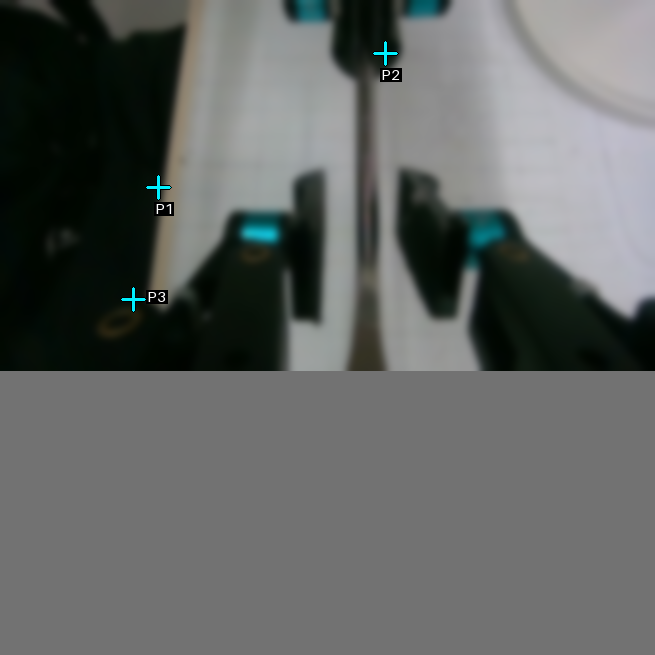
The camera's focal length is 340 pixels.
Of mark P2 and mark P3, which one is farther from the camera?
Mark P3

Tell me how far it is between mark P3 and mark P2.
307 millimeters

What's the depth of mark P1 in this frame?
339 millimeters

